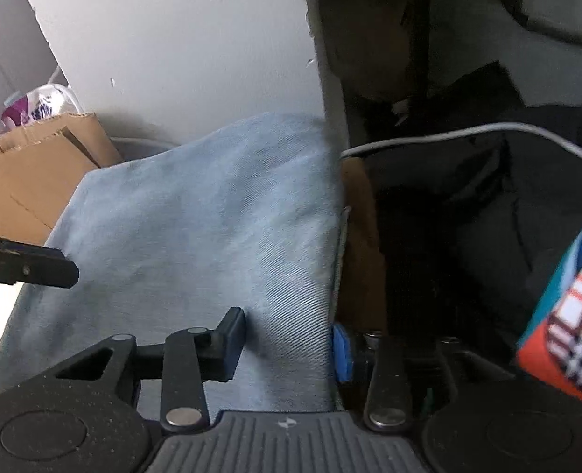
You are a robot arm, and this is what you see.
depth of the point at (501, 34): 306 mm
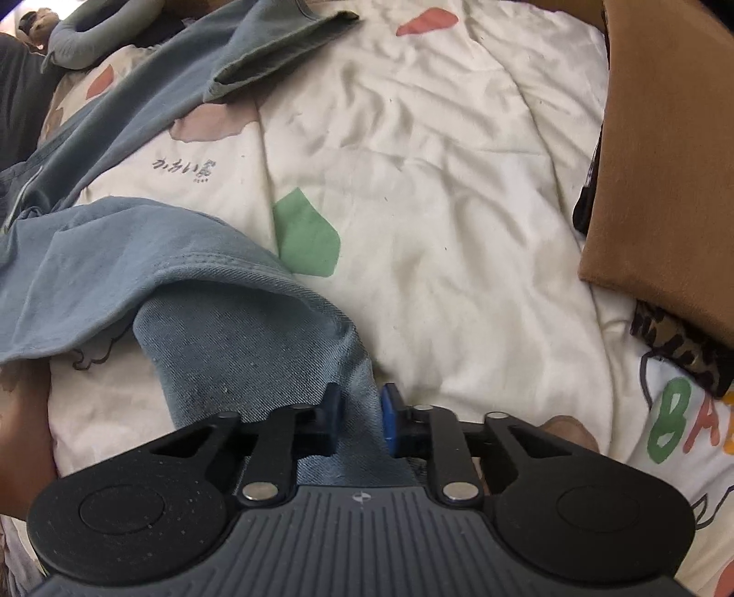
depth of the point at (499, 38): 225 mm
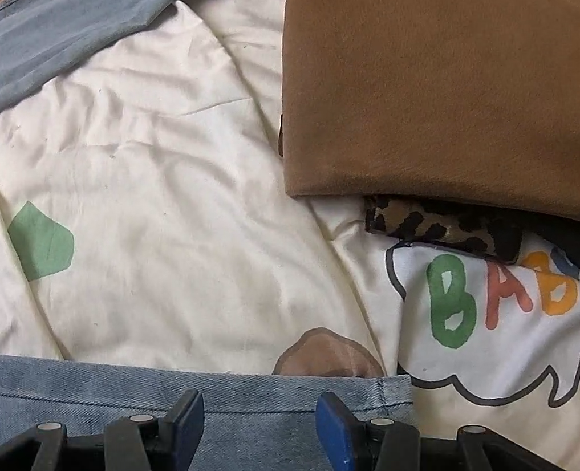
depth of the leopard-print cloth at (438, 227): 213 mm
